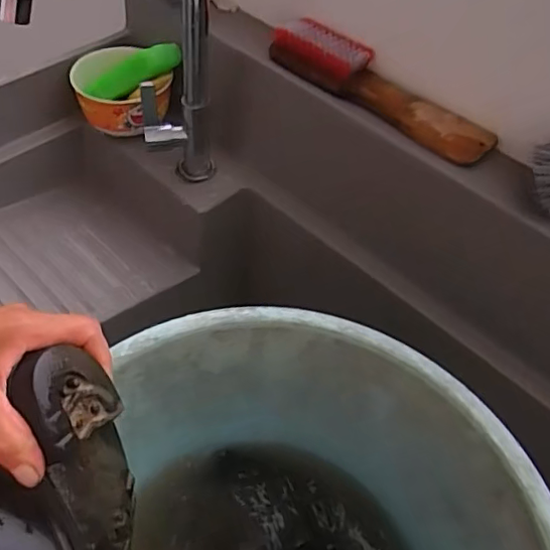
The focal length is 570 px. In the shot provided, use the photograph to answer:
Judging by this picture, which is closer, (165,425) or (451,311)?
(165,425)

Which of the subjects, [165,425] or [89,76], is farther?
[89,76]

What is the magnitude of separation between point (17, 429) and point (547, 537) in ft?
0.975

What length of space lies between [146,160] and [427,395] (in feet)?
1.298

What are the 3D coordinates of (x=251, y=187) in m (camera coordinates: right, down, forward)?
(-0.026, -0.095, 0.614)

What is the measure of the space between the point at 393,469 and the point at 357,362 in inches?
4.90

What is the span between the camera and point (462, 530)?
1.358 feet

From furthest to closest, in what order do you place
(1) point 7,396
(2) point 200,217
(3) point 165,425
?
(2) point 200,217 > (3) point 165,425 > (1) point 7,396

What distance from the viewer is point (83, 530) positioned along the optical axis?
0.991 ft

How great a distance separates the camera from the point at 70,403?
0.989 feet

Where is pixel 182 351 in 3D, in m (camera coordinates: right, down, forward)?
(-0.067, 0.055, 0.410)

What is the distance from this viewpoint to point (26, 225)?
0.620 metres

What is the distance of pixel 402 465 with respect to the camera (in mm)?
473

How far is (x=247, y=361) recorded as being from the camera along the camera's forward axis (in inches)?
17.42

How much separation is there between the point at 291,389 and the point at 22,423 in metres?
0.231

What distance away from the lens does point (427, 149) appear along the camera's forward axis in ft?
1.560

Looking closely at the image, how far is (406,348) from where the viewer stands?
404mm

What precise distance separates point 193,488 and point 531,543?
276mm

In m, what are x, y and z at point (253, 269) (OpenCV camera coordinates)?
(-0.025, -0.006, 0.654)

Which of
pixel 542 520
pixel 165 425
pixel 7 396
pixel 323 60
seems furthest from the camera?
pixel 323 60

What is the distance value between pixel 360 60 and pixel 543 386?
32.2cm

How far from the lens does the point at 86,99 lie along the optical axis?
591 millimetres

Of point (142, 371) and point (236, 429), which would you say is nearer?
point (142, 371)
